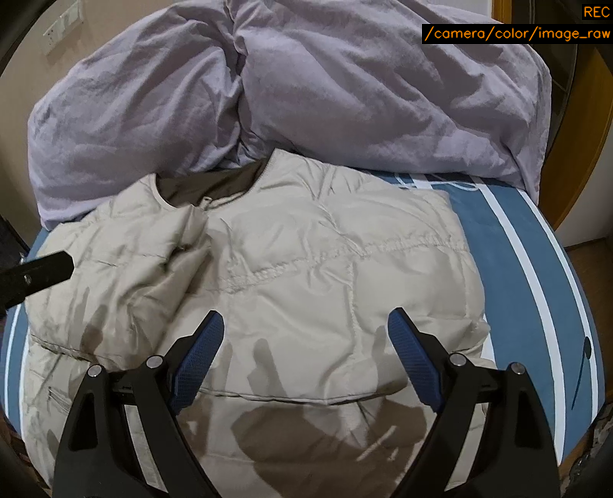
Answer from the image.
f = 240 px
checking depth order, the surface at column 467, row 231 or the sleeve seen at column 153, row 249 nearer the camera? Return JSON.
{"value": "sleeve seen at column 153, row 249"}

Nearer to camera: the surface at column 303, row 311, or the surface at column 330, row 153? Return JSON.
{"value": "surface at column 303, row 311"}

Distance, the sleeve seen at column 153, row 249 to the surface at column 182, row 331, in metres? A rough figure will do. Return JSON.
{"value_m": 0.07}

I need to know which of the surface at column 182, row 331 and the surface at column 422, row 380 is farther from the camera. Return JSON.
{"value": "surface at column 182, row 331"}

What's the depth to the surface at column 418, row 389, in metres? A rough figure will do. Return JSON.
{"value_m": 0.07}

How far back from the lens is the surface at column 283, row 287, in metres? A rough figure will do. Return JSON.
{"value_m": 0.17}

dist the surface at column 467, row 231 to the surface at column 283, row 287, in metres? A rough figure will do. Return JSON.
{"value_m": 0.24}

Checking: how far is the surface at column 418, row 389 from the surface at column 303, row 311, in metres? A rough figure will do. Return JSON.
{"value_m": 0.10}

